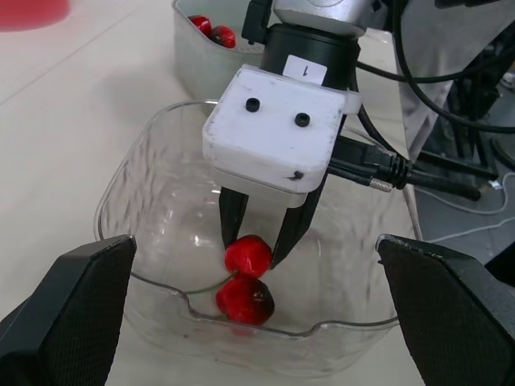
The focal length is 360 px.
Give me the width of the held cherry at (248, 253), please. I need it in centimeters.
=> 2.8cm
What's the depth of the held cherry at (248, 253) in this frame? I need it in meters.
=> 0.215m
